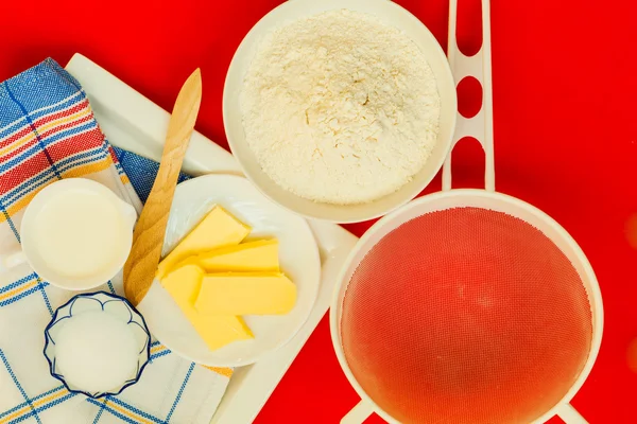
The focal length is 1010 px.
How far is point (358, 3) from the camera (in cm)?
79.4
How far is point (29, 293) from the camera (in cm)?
80.6
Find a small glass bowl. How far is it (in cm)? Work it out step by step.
Pixel: (106, 307)
Edge pixels: (45, 332), (150, 335)
Apparent size = sqrt((150 - 45)**2 + (335 - 332)**2) = 105 px
True size ~ 8.4 cm
Distance from the camera = focal length * true size / apparent size = 1010 * 8.4 / 105 = 80.8 cm
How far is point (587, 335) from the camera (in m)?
0.72
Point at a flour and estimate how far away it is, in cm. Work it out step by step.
Pixel: (341, 107)
Edge pixels: (247, 71), (434, 143)
Apparent size = sqrt((434 - 247)**2 + (143 - 71)**2) = 200 px
True size ~ 15.3 cm
Distance from the camera = focal length * true size / apparent size = 1010 * 15.3 / 200 = 77.3 cm
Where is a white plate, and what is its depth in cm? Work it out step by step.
Pixel: (263, 228)
Edge pixels: (217, 366), (253, 186)
Apparent size = sqrt((253 - 217)**2 + (366 - 186)**2) = 184 px
True size ~ 15.0 cm
Distance from the camera = focal length * true size / apparent size = 1010 * 15.0 / 184 = 82.3 cm
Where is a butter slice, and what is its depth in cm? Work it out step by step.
Pixel: (245, 294)
Edge pixels: (198, 296), (295, 293)
Apparent size = sqrt((295 - 198)**2 + (296 - 293)**2) = 97 px
True size ~ 7.8 cm
Distance from the camera = focal length * true size / apparent size = 1010 * 7.8 / 97 = 81.2 cm
